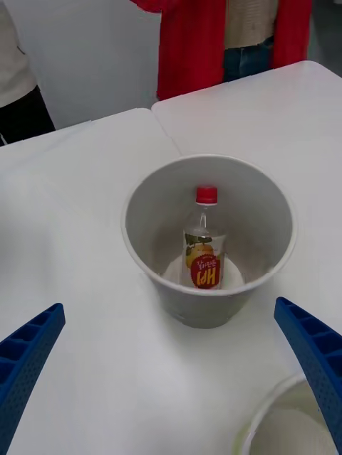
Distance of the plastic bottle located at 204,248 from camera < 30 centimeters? no
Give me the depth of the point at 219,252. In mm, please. about 425 millimeters
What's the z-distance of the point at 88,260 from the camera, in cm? about 56.4 centimeters
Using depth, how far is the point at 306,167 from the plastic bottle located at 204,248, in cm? about 41.1 centimeters
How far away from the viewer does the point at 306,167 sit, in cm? about 66.4 centimeters
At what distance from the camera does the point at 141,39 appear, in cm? about 133.3 centimeters
